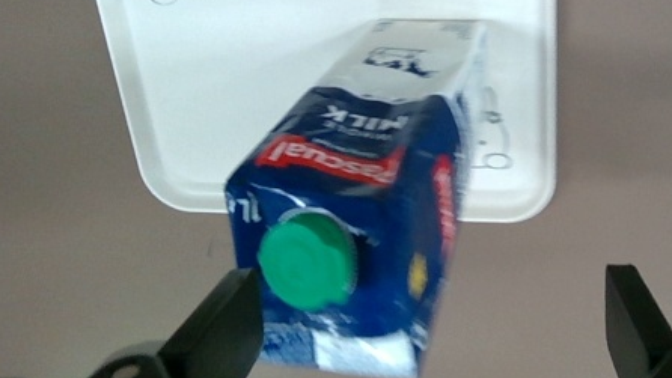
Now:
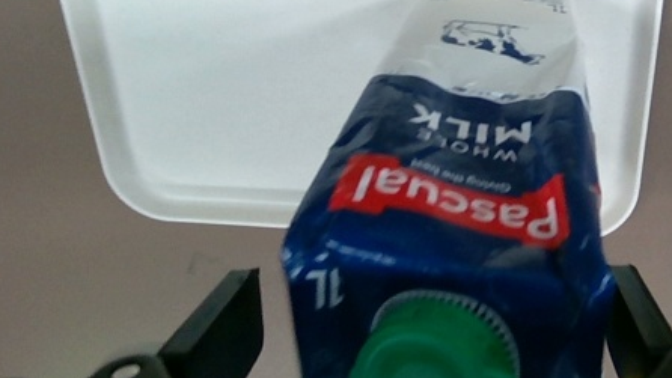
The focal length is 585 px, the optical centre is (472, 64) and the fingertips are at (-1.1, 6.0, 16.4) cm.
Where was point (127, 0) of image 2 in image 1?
[154, 39]
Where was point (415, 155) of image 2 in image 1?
[317, 136]
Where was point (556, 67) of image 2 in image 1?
[443, 79]
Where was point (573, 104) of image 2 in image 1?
[435, 103]
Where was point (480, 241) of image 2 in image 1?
[341, 182]
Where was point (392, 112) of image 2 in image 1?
[312, 110]
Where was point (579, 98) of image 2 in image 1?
[443, 100]
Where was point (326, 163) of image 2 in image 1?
[261, 141]
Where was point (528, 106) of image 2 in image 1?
[409, 105]
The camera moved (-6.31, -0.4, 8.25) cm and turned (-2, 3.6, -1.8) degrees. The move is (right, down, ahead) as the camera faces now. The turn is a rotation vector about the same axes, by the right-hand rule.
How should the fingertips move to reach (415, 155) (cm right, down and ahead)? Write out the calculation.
In image 1: (317, 136)
Lens distortion: small
Corrected for the turn = (317, 136) rotated by (2, -3.6, 1.8) degrees = (276, 111)
Disparity in x = 276 - 415 = -139 px
Pixels from centre = 276 - 472 = -196 px
Depth = (focal length * move right - pixels from centre * move ahead) / disparity = (585 * (-6.31) - (-196) * 8.25) / (-139) = (-3691.35 - (-1617)) / (-139) = -2074.35 / (-139) = 14.9 cm
Right of the camera = (x - centre x) * depth / focal length = (415 - 472) * 14.9 / 585 = -1.5 cm
Down from the camera = (y - centre y) * depth / focal length = (155 - 64) * 14.9 / 585 = 2.3 cm
Offset = (right, down, depth) - fingertips = (-1.5, 2.3, 14.9) - (-1.1, 6.0, 16.4) = (-0.4, -3.7, -1.5) cm
Between the fingers? no
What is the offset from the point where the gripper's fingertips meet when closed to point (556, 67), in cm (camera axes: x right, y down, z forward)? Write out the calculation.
In image 1: (443, 79)
Lens distortion: small
Corrected for the turn = (443, 79) rotated by (2, -3.6, 1.8) degrees = (406, 57)
Disparity in x = 406 - 556 = -150 px
Pixels from centre = 406 - 472 = -66 px
Depth = (focal length * move right - pixels from centre * move ahead) / disparity = (585 * (-6.31) - (-66) * 8.25) / (-150) = (-3691.35 - (-544.5)) / (-150) = -3146.85 / (-150) = 21.0 cm
Right of the camera = (x - centre x) * depth / focal length = (556 - 472) * 21.0 / 585 = 3.0 cm
Down from the camera = (y - centre y) * depth / focal length = (67 - 64) * 21.0 / 585 = 0.1 cm
Offset = (right, down, depth) - fingertips = (3.0, 0.1, 21.0) - (-1.1, 6.0, 16.4) = (4.1, -5.9, 4.6) cm
Between the fingers? no
